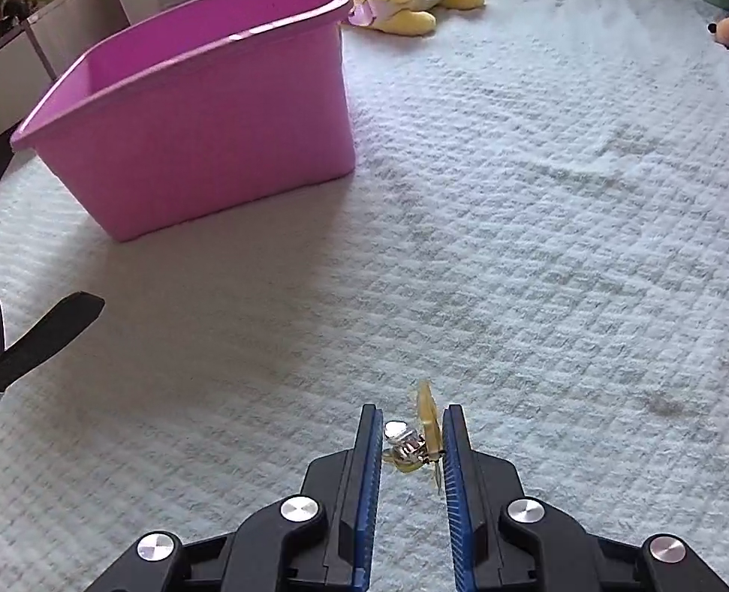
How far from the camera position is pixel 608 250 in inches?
13.54

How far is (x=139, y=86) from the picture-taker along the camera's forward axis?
0.321m

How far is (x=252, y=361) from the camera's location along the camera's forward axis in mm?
351

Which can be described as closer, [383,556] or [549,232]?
[383,556]

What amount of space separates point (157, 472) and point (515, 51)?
0.680 meters

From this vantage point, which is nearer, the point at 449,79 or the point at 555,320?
the point at 555,320

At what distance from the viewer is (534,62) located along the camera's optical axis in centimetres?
55.9

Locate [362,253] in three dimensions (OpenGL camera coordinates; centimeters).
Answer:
(-0.1, 3.6, -39.5)

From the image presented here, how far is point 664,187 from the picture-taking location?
0.378 metres

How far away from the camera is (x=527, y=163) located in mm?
420

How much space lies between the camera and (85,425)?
35.1cm

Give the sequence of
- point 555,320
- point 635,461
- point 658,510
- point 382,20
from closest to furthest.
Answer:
point 658,510 → point 635,461 → point 555,320 → point 382,20

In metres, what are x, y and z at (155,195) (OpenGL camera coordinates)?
(-0.221, 0.106, -0.443)

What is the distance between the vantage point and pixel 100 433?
13.47 inches

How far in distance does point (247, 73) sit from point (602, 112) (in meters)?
0.394

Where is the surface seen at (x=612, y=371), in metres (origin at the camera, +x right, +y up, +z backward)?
(0.173, -0.052, -0.288)

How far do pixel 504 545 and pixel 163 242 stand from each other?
0.483 metres

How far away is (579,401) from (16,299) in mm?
647

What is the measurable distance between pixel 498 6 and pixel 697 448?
805 mm

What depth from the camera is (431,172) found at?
1.451 ft

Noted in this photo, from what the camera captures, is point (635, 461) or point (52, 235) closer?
point (635, 461)

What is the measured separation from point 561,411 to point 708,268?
0.194 meters

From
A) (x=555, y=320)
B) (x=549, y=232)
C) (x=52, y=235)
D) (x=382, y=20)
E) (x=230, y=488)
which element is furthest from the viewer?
(x=382, y=20)
